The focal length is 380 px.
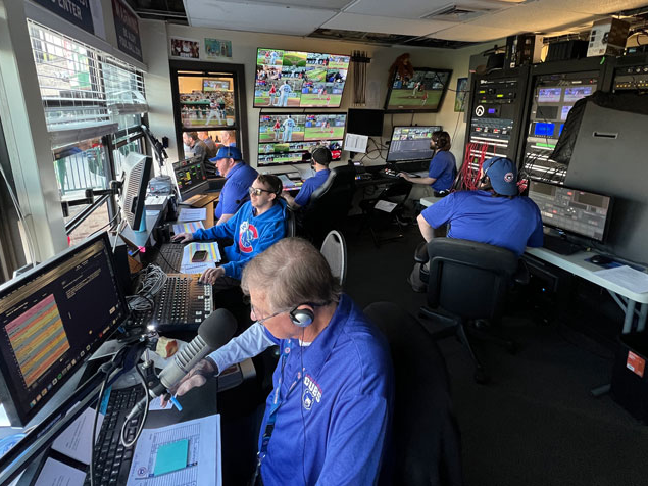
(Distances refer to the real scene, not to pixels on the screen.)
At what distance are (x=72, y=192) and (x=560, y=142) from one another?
327 cm

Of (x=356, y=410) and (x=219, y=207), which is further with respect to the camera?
(x=219, y=207)

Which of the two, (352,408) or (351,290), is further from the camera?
(351,290)

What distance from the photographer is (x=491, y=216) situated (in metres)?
2.31

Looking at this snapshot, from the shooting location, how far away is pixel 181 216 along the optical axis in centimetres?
299

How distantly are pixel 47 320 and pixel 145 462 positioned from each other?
42cm

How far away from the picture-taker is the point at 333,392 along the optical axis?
35.7 inches

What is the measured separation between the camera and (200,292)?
1683mm

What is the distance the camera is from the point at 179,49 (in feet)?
12.3

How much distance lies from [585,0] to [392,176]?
105 inches

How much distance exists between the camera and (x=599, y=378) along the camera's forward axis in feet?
7.97

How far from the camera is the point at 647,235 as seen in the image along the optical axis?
7.77 ft

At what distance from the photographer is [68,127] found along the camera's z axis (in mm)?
1638

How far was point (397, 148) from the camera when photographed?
527cm

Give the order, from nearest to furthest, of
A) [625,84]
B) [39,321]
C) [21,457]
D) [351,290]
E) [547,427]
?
1. [21,457]
2. [39,321]
3. [547,427]
4. [625,84]
5. [351,290]

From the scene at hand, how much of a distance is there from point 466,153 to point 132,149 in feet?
10.9

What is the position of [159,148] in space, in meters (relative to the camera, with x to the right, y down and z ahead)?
(-1.45, -0.83, 3.35)

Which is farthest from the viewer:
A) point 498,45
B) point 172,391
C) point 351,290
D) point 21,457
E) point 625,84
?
point 498,45

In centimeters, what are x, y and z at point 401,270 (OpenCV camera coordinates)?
(79, 28, 396)

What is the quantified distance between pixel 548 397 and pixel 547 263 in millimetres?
1127

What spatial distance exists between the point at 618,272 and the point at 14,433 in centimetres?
283

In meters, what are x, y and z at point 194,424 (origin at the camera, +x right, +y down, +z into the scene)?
(-0.36, 0.50, 1.05)

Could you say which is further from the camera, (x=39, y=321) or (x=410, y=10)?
(x=410, y=10)
